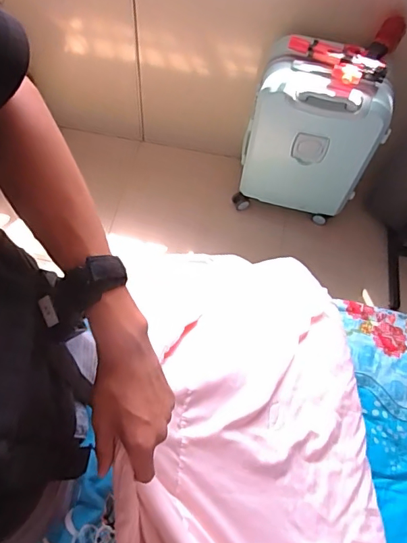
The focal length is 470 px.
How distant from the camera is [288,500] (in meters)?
0.705

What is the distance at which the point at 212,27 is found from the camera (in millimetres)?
1920

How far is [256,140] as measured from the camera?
1.339m

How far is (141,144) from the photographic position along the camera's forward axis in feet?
5.516

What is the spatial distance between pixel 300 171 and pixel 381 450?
0.784 meters

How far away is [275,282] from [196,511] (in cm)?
52.7

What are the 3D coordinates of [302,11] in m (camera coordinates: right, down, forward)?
(0.343, -0.900, 1.589)

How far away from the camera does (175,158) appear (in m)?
1.677

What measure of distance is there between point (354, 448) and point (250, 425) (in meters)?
0.287

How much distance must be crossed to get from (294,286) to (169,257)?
0.295 meters

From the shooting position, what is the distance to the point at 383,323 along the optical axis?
1.004 metres

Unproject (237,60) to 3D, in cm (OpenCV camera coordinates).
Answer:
(14.6, -91.4, 199.4)

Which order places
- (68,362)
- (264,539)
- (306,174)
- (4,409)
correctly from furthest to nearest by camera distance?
1. (306,174)
2. (264,539)
3. (68,362)
4. (4,409)

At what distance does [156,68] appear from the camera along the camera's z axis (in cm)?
181.0

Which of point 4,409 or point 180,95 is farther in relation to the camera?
point 180,95

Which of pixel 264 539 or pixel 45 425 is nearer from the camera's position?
pixel 45 425

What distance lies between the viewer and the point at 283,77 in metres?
1.168

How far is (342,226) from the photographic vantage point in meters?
1.579

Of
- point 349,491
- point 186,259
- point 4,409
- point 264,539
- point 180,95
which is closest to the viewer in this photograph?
point 4,409

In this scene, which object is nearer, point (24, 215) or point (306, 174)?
point (24, 215)

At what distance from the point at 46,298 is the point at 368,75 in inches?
39.13

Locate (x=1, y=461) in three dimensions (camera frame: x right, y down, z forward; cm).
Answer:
(-15.0, 14.1, 35.1)

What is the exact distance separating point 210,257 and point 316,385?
383 millimetres
